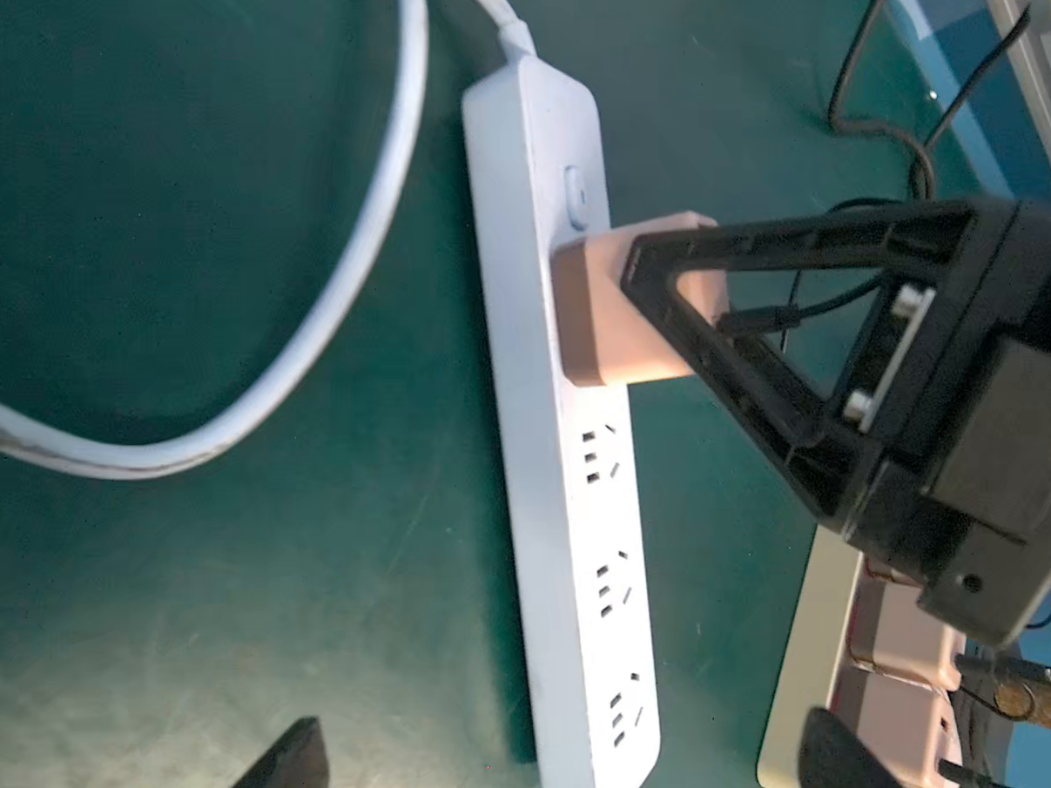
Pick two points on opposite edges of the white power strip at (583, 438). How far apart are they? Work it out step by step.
Real size ≈ 4.4 cm
Endpoints: (503, 448), (631, 433)
Size in the image = √((631 − 503)² + (448 − 433)²) = 129 px
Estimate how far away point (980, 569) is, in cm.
10.0
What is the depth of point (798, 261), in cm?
12.9
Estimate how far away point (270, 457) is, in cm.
15.5
